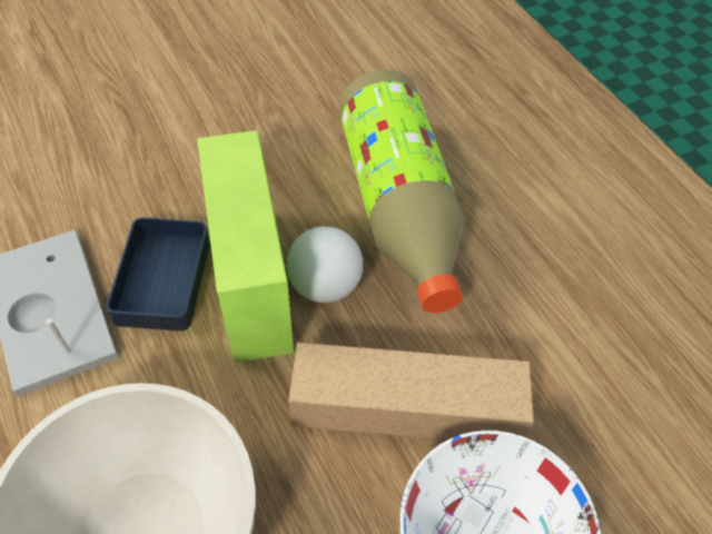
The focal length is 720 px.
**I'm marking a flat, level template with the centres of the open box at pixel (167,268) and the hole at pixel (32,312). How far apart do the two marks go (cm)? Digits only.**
9.6

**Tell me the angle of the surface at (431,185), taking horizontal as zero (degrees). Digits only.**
16

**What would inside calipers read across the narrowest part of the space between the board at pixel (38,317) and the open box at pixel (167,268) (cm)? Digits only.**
0.4

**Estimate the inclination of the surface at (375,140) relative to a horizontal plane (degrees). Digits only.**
35

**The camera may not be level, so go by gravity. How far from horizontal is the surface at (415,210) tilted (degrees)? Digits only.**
30

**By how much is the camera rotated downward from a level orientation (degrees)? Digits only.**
55

